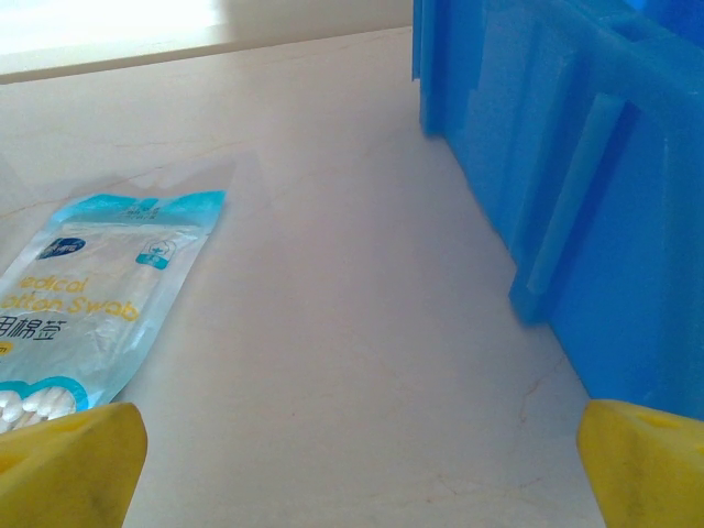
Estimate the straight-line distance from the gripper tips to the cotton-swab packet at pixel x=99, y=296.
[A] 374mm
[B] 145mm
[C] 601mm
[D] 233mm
B
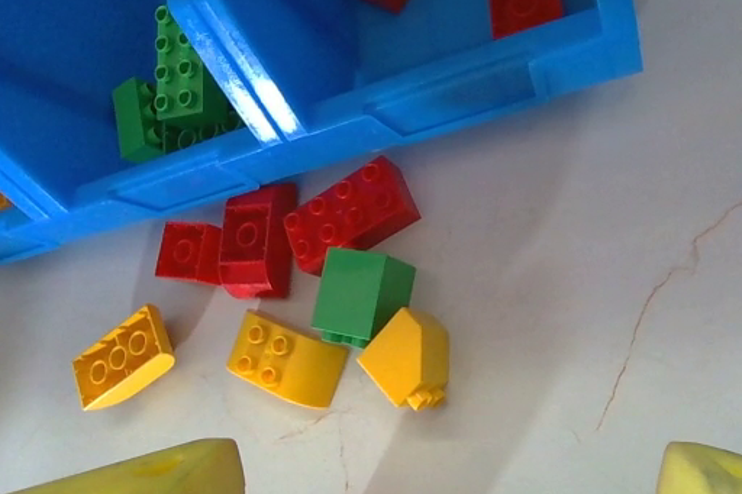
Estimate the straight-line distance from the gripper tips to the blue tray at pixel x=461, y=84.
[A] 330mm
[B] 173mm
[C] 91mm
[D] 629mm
B
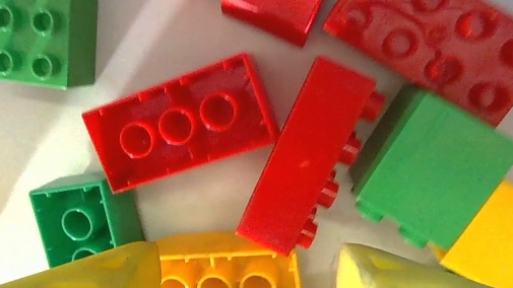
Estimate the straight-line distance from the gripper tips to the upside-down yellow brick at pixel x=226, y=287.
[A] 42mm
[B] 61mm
B
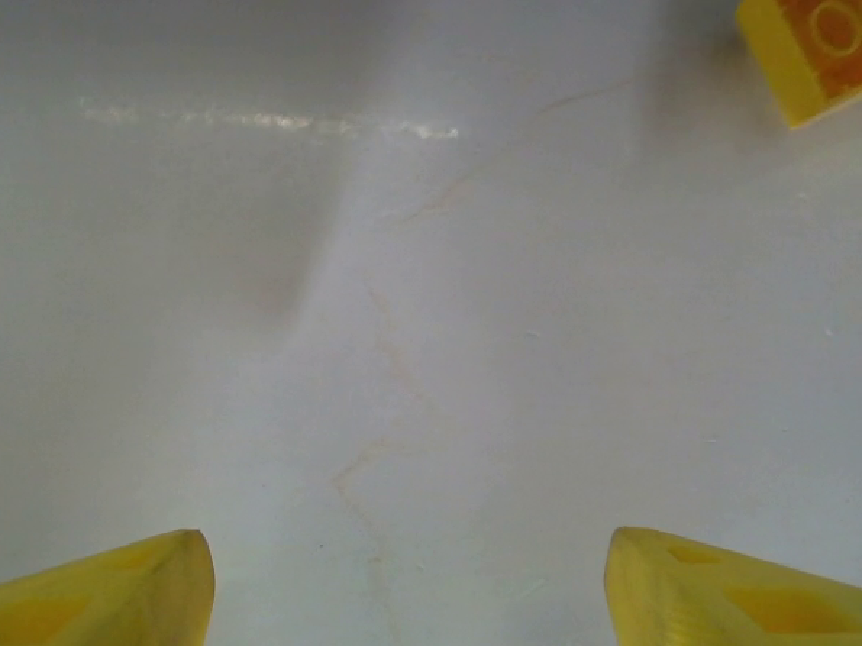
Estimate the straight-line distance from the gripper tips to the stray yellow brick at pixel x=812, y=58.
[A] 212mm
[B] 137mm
B
